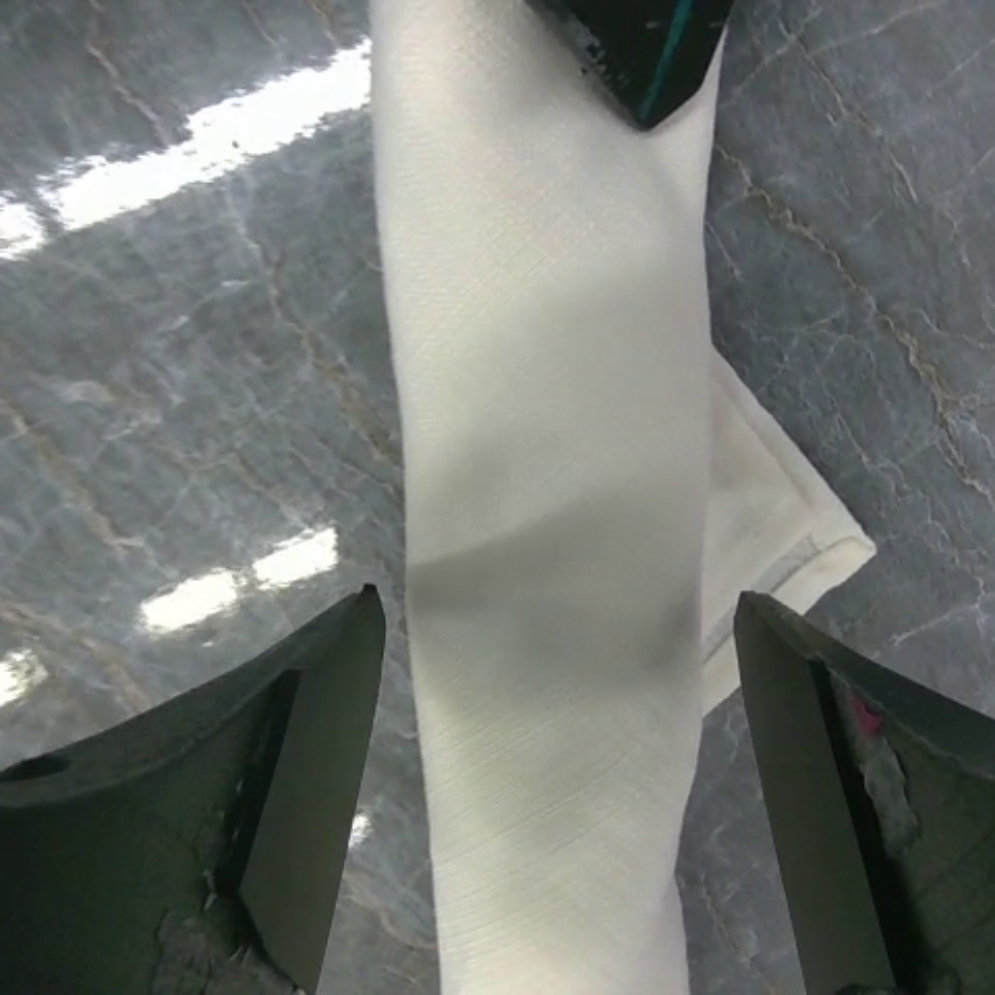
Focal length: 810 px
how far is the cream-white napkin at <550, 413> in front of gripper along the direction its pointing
2.2 cm.
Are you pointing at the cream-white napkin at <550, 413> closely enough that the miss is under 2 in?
Yes.
